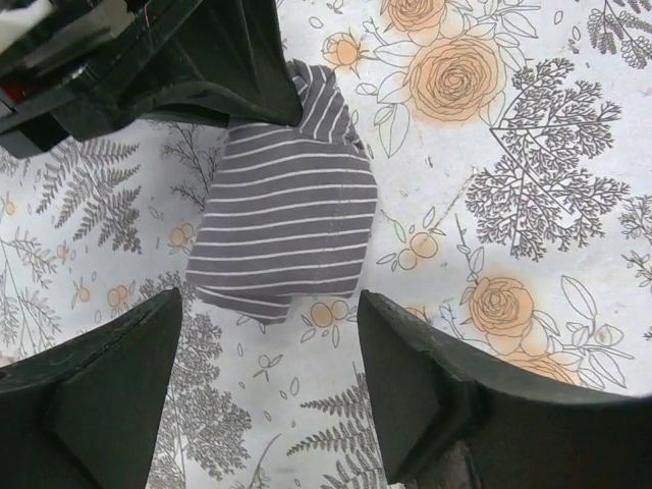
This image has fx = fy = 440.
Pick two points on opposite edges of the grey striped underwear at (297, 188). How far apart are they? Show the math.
Physical size: about 12.8 cm
Opposite edges: (258, 320), (332, 74)
Size in the image = sqrt((332 - 258)^2 + (320 - 74)^2) = 257 px
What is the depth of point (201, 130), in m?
0.249
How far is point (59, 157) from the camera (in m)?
0.288
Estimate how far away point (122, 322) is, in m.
0.110
